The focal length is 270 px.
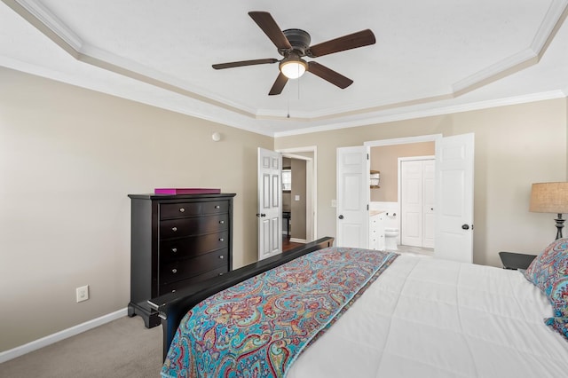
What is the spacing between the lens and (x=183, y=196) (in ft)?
9.31

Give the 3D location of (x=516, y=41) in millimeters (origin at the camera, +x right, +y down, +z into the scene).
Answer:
(1833, -1163, 2129)

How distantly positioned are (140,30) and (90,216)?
1.78 metres

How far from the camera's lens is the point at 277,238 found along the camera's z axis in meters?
4.79

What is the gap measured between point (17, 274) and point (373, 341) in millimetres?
2791

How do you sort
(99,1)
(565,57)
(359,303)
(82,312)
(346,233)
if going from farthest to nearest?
(346,233) → (82,312) → (565,57) → (99,1) → (359,303)

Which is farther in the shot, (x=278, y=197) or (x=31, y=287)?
(x=278, y=197)

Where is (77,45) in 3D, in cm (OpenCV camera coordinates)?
(-164, -114, 215)

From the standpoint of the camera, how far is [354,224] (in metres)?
4.08

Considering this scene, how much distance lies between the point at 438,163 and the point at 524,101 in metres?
1.07

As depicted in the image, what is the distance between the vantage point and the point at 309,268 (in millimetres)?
1851

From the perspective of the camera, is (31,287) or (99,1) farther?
(31,287)

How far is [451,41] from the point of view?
215 centimetres

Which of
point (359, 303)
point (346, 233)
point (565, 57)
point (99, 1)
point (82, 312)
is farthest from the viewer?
point (346, 233)

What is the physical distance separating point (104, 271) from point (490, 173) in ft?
14.5

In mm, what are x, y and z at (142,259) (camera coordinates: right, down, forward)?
(-1443, 719, 2758)

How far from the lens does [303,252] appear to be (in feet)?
7.77

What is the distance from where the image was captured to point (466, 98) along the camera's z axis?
3109 millimetres

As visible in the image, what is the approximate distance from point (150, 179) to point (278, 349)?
2749mm

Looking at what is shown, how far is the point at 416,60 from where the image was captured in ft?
8.10

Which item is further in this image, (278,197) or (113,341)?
(278,197)

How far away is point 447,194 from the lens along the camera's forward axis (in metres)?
3.28

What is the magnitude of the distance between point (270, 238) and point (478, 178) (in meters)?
3.07
